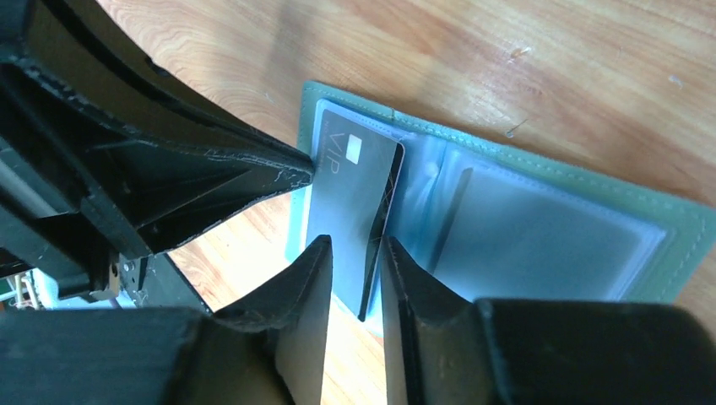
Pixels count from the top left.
Question: Looking at this frame, should the TCP go left to align with the card holder located at <525, 227>? Write 1 for yes and 0 for no.
Answer: 0

Question: How far does the TCP still need to travel forward to reach the level of the grey VIP card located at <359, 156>? No need to be exact.
Answer: 3 cm

